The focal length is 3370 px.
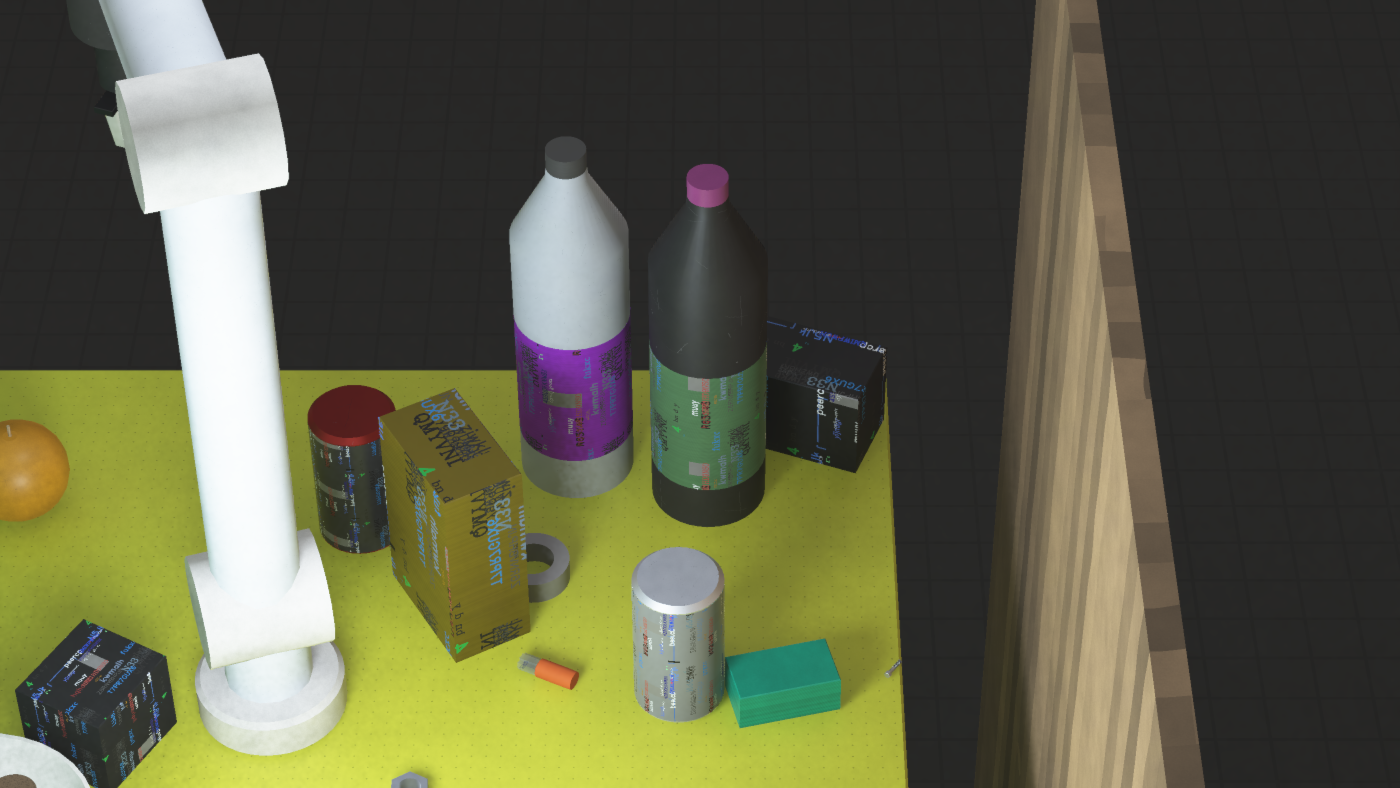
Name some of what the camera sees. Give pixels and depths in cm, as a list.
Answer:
- can (678,634): 237.8 cm

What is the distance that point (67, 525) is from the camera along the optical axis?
259.7 centimetres

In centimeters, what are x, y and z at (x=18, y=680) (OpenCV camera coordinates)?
(-50.1, 21.1, 247.9)

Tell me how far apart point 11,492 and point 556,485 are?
1.359ft

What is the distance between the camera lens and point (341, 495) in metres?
2.527

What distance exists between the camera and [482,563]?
7.994ft

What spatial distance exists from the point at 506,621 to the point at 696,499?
185 mm

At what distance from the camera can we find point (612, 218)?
247.2 centimetres

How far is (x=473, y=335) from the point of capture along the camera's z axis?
3884 mm

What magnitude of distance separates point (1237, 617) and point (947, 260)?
640 mm

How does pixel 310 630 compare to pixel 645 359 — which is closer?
pixel 310 630

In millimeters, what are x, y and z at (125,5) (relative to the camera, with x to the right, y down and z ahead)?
(-367, -248, 2157)

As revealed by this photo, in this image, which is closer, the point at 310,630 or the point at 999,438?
the point at 310,630

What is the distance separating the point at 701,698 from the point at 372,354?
1503 millimetres

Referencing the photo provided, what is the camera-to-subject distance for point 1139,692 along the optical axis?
187.6 cm

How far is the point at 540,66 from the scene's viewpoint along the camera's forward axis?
167.53 inches

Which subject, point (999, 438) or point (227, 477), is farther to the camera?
point (999, 438)

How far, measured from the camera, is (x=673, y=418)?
2526 mm
